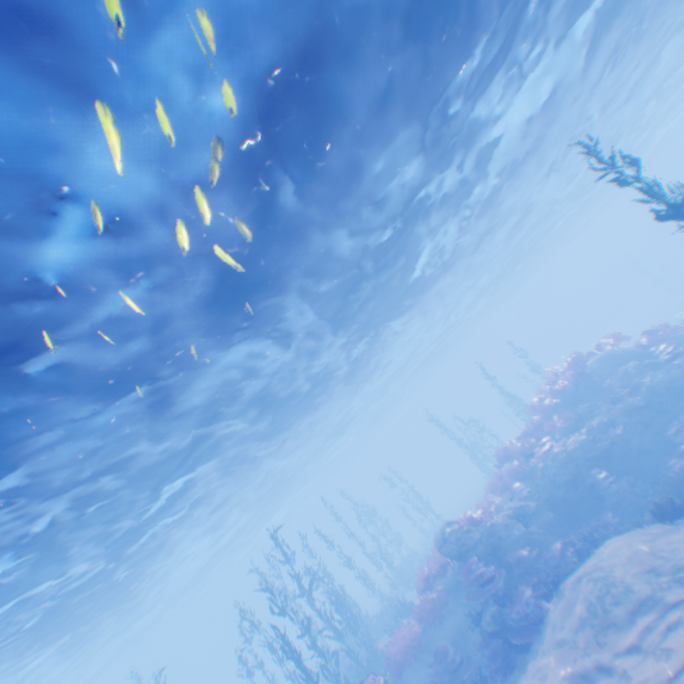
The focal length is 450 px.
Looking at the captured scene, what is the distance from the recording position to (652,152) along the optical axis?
57.2 metres

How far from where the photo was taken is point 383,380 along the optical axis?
40.6 m

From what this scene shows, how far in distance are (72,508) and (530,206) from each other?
31.3 meters

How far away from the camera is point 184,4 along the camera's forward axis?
6.18 m

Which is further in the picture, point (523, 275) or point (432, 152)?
point (523, 275)

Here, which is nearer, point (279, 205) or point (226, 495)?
point (279, 205)

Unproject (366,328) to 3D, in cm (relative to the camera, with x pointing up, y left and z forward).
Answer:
(70, -122, 2458)

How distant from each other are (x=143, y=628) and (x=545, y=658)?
52.7 metres

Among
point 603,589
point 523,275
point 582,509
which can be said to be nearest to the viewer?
point 603,589

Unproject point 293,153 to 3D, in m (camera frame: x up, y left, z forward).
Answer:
(4.22, 1.13, 10.08)

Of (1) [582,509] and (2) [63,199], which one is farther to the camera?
(1) [582,509]

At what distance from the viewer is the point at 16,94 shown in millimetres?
5403

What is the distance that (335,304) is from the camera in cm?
1869

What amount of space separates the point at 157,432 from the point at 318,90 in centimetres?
1188

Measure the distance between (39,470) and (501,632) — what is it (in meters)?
13.9

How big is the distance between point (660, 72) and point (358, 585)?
179ft

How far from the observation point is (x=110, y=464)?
14.4 m

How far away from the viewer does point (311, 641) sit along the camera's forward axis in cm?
1912

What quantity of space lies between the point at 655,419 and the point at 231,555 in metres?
52.6

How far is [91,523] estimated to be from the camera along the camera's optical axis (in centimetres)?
1680

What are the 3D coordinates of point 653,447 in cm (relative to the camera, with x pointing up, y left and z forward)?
(-400, -1160, 1783)

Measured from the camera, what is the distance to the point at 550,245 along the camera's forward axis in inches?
2128

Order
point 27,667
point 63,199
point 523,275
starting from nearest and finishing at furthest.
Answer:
1. point 63,199
2. point 27,667
3. point 523,275
